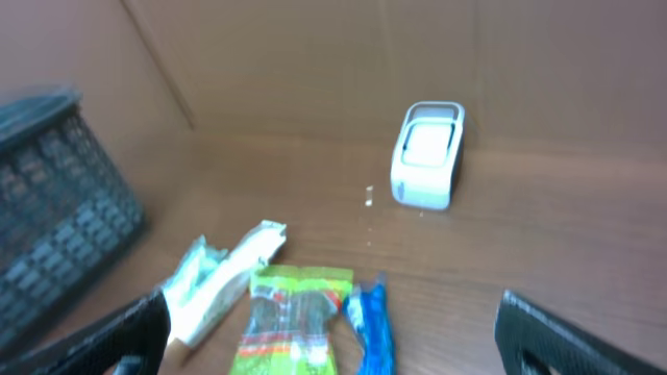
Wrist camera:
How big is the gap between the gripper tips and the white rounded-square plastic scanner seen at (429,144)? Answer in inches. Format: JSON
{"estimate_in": 17.7}
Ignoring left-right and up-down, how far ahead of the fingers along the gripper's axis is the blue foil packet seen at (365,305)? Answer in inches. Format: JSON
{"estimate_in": 8.5}
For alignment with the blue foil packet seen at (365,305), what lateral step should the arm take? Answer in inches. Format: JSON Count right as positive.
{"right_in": 1.5}
